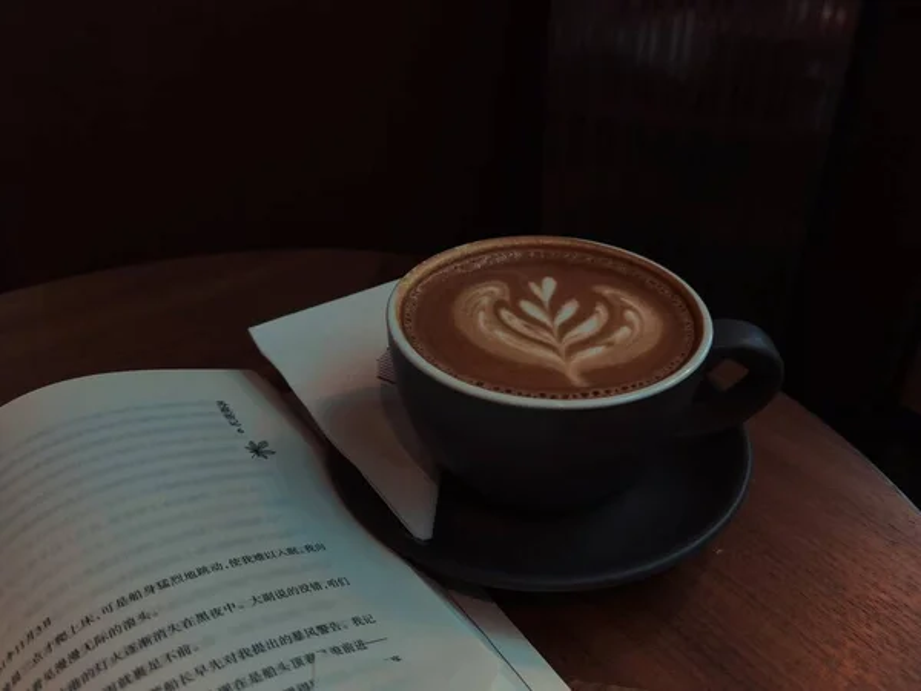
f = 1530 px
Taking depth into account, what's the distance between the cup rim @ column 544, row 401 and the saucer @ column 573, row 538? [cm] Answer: 6.3 cm
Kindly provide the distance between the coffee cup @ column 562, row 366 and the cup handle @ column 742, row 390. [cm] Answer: 7.2 cm
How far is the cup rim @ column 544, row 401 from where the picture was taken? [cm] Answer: 47.1 cm
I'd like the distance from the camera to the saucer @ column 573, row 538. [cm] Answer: 51.0 cm
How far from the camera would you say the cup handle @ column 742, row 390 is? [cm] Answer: 52.8 cm
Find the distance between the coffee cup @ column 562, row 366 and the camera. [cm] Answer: 49.7 cm
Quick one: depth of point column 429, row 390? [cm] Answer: 48.7 cm
